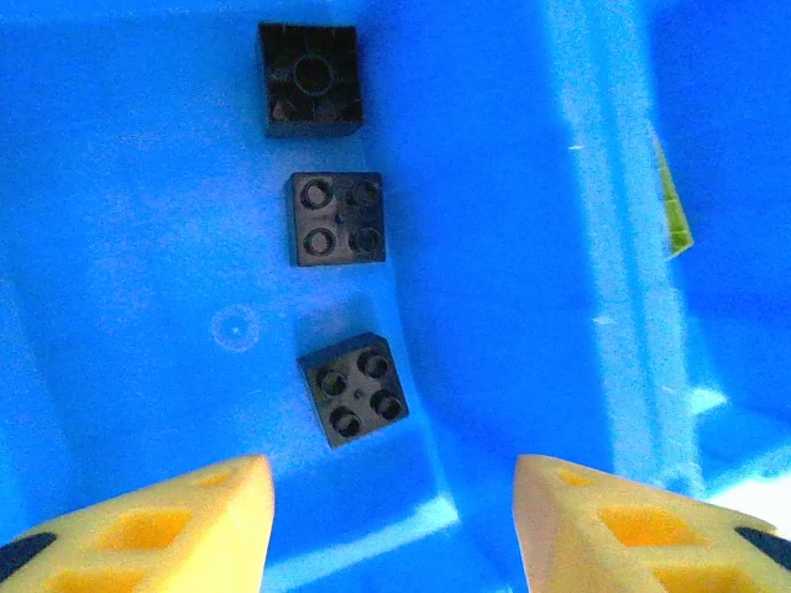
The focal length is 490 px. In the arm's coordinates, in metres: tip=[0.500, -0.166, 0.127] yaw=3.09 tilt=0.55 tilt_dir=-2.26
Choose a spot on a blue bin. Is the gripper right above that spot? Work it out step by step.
Blue bin: pixel (528, 299)
Going straight down, the gripper lands at: (312, 396)
Error right in the image ≈ 0.038 m
Error up in the image ≈ 0.034 m
Image right, in the arm's axes = (cos(yaw), sin(yaw)) = (cos(3.09), sin(3.09)) = (-0.999, 0.052)
Image up, in the arm's axes = (-sin(yaw), cos(yaw)) = (-0.052, -0.999)
Move = error right × image right + error up × image up = 0.038 × (-0.999, 0.052) + 0.034 × (-0.052, -0.999) = (-0.040, -0.032) m
Target = tip + move = (0.500, -0.166) + (-0.040, -0.032) = (0.460, -0.198) m
Distance to move = √((-0.040)² + (-0.032)²) = 0.051 m
Lined up (within 0.02 m)? 0.051 ≥ 0.02, so no
